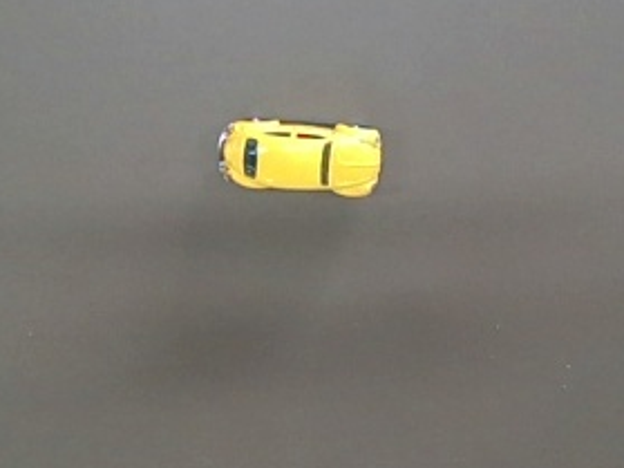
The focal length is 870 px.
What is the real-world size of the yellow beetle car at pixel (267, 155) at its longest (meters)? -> 0.109 m
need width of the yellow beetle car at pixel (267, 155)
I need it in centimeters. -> 4.5 cm
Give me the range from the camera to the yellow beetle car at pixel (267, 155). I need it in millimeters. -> 569 mm
